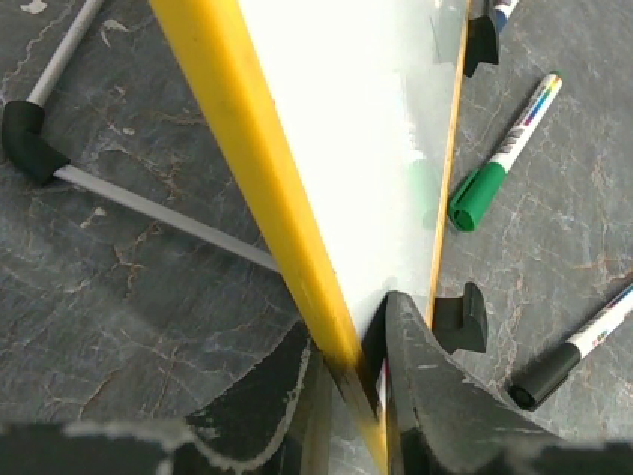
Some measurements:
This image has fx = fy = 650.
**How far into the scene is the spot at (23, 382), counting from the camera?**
17.5 centimetres.

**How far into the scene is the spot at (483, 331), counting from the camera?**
23.7 centimetres.

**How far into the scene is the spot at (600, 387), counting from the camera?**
28.5 centimetres.

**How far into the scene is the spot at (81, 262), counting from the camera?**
19.4 centimetres.

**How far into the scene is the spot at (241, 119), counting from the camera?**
6.5 centimetres.

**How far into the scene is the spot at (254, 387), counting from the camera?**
9.3 centimetres.

